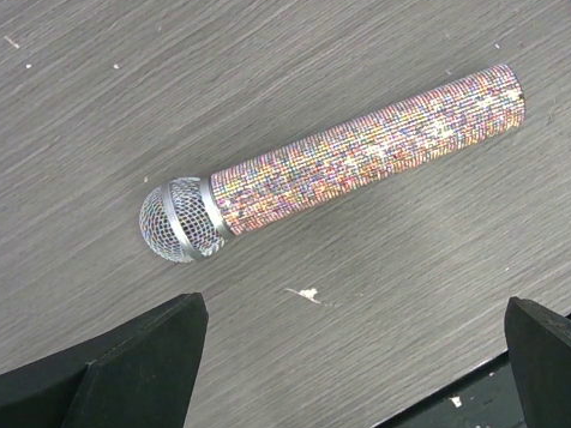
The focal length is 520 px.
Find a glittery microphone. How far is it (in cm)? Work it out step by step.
Position in the image: (199, 211)
Edges: (143, 235), (523, 100)
Size in the image = √((523 - 143)² + (235 - 100)²) = 403 px
Actual size ≈ 22.6 cm
Distance = focal length × actual size / size in the image = 520 × 22.6 / 403 = 29.2 cm
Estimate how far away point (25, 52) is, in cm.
32.6
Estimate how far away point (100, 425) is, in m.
0.090
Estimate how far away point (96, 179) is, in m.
0.332
